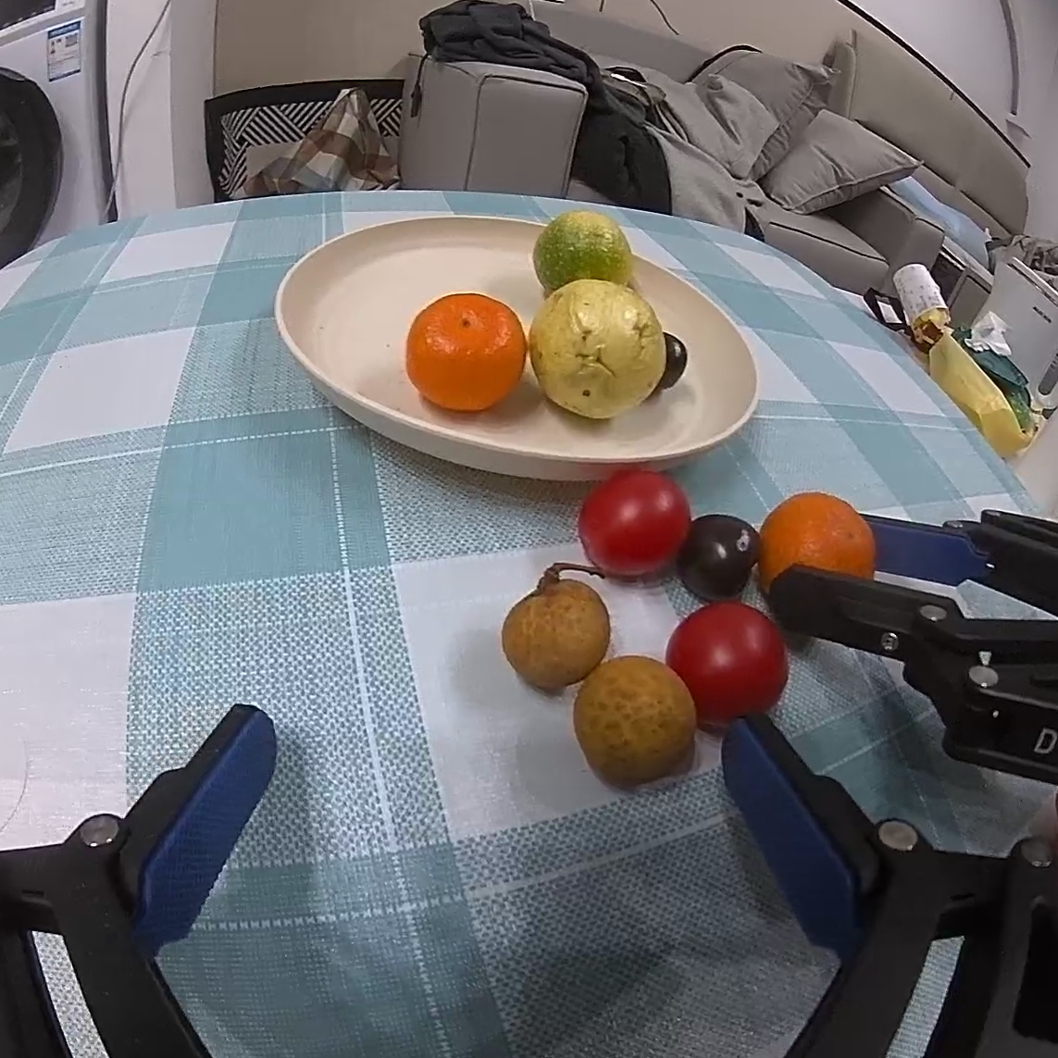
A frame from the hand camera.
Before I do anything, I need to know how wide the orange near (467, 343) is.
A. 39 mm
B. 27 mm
A

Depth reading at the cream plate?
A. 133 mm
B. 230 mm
B

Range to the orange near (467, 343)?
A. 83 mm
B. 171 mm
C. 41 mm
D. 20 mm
B

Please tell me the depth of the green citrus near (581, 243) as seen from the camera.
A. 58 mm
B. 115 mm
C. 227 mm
C

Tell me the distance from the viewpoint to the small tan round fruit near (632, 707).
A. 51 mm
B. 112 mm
B

